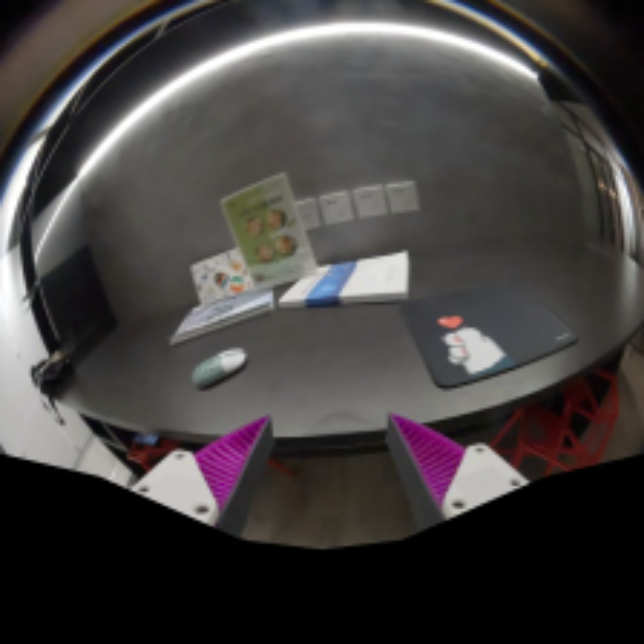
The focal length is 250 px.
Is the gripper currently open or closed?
It is open.
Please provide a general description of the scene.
A wide-angle view shows a dark table against a grey wall, with white wall plates and a bright strip of light above. On the table are a green and white computer mouse, a dark pad with a cartoon animal and a red heart, a stack of white paper with a blue band, and a green printed sign. Two gripper fingers with purple ribbed inner surfaces extend into the foreground, and red chairs are partly visible below the table.
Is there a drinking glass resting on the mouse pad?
No, there is not.
Depth to the spot at pixel (447, 194), please. I need it in inches. No need to be exact.
approximately 25 inches
